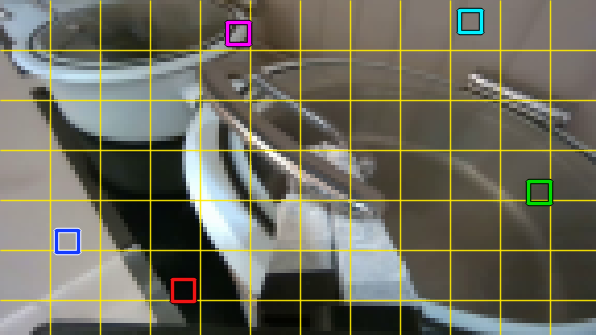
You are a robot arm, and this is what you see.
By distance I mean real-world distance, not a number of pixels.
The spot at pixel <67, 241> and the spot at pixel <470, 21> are fifty-two centimetres apart.
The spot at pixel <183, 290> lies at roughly twenty-eight centimetres from the camera.
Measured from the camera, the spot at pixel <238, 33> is forty-five centimetres away.
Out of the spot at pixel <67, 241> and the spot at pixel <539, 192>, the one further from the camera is the spot at pixel <67, 241>.
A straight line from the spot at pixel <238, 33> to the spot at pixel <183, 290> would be thirty-seven centimetres long.
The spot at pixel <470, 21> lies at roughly thirty-five centimetres from the camera.
